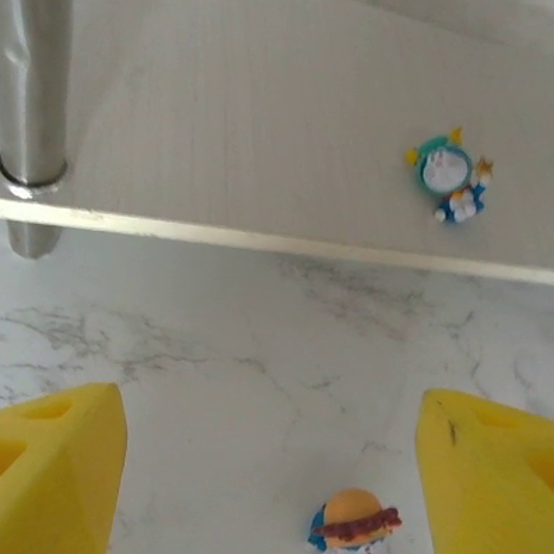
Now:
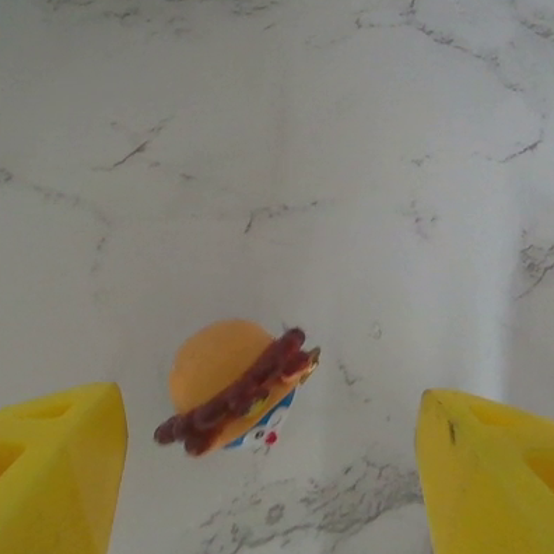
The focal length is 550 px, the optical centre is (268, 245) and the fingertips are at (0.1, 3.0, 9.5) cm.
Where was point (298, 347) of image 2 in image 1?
[394, 516]
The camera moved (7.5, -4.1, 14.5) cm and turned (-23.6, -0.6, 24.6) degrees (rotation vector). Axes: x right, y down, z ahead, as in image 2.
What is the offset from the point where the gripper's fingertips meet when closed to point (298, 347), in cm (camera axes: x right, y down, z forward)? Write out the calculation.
In image 1: (394, 516)
Lens distortion: small
With the camera's turn undone = (394, 516) rotated by (23.6, 0.6, -24.6) degrees = (437, 207)
Shift in y = 207 - 347 = -140 px
Pixels from centre = 207 - 245 = -38 px
Depth = (focal length · move down - pixels from centre · move ahead) / shift = (550 · (-4.1) - (-38) · 14.5) / (-140) = (-2255 - (-551)) / (-140) = -1704 / (-140) = 12.2 cm
Right of the camera = (x - centre x) · depth / focal length = (298 - 268) · 12.2 / 550 = 0.7 cm
Down from the camera = (y - centre y) · depth / focal length = (347 - 245) · 12.2 / 550 = 2.3 cm
Offset = (right, down, depth) - fingertips = (0.7, 2.3, 12.2) - (0.1, 3.0, 9.5) = (0.6, -0.7, 2.7) cm
Between the fingers? no
